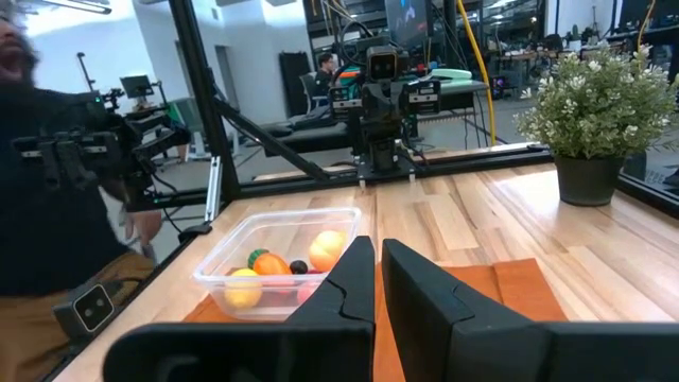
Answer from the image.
What's the distance from my viewpoint to the spot at pixel (244, 282)? Answer in centimetres. Number only.
34.3
How far is the spot at pixel (455, 220) from me, looking through this camera? Answer in centimetres. Number only.
54.3
Of the spot at pixel (463, 254) and the spot at pixel (154, 45), which lies nearer to the camera?
spot at pixel (463, 254)
How far into the scene is the spot at pixel (663, 88), counting from the camera? Answer in centimetres. Number only.
41.7
What's the camera depth reading for the spot at pixel (612, 197)? Answer in centimetres. Number only.
52.7
